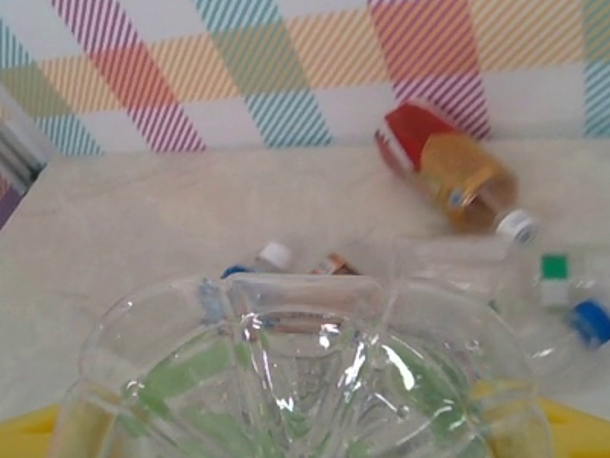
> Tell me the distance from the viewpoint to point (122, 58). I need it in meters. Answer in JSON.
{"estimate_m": 0.68}
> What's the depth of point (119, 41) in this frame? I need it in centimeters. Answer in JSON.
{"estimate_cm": 65}
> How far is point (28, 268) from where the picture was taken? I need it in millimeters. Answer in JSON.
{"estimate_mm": 735}
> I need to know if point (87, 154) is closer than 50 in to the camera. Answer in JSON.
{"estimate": true}
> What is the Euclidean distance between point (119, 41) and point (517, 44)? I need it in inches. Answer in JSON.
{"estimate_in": 17}
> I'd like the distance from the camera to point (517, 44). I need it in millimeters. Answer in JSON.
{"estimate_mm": 530}
